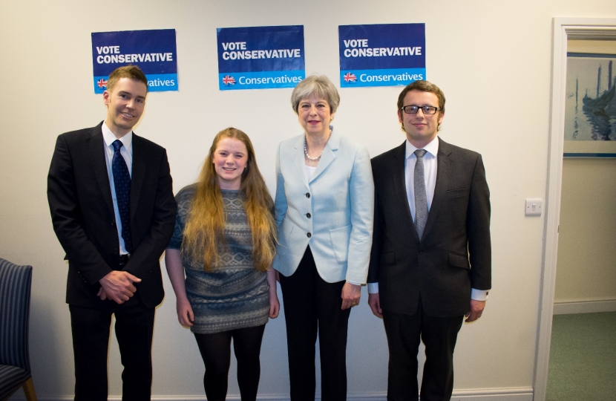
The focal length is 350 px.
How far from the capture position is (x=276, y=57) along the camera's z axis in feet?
7.09

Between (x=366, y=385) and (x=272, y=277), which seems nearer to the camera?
(x=272, y=277)

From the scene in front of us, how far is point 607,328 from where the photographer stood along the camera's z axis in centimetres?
324

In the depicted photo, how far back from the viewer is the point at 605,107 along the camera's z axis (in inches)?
133

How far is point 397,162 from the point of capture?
5.71 feet

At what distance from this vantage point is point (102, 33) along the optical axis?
216 cm

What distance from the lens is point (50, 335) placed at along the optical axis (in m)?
2.34

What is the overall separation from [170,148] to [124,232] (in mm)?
823

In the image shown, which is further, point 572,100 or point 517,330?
point 572,100

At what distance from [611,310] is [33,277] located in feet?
17.0

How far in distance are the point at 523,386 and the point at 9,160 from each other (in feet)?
12.2

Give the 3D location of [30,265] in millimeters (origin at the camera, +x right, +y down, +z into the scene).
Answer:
(-1704, 399, 2141)

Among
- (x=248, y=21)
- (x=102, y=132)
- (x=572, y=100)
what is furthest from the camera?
(x=572, y=100)

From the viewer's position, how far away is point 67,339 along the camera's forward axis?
234 centimetres

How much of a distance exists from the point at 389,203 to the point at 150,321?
127 centimetres

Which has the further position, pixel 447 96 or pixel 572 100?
pixel 572 100

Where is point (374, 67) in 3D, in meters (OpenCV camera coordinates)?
(0.41, -0.83, 2.16)

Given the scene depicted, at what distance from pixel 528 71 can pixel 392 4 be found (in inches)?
37.3

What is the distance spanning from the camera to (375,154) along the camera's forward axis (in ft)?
7.33

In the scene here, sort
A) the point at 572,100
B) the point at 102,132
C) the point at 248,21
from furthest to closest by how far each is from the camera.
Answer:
the point at 572,100 → the point at 248,21 → the point at 102,132

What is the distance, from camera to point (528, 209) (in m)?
2.24

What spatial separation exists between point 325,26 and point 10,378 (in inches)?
102

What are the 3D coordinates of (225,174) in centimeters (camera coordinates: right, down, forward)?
(-39, -12, 165)
